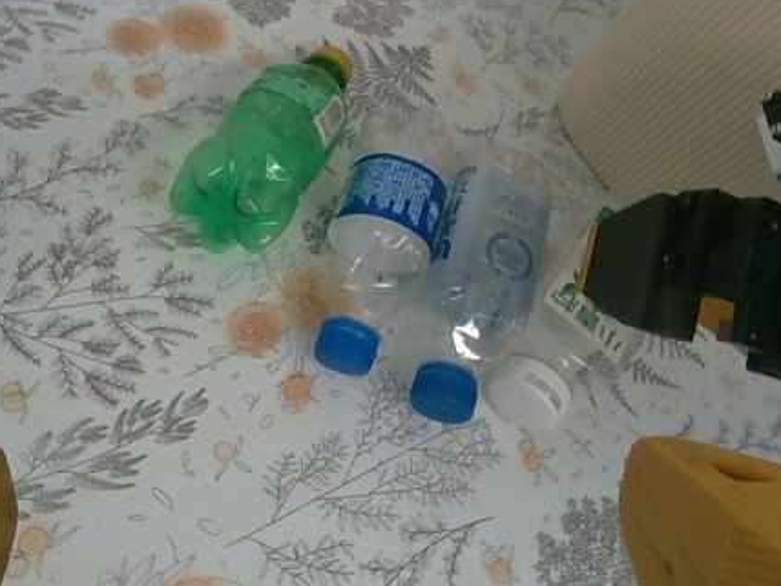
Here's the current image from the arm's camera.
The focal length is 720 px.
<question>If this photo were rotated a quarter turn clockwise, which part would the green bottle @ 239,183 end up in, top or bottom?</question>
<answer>top</answer>
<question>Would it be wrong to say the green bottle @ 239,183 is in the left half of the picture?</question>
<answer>no</answer>
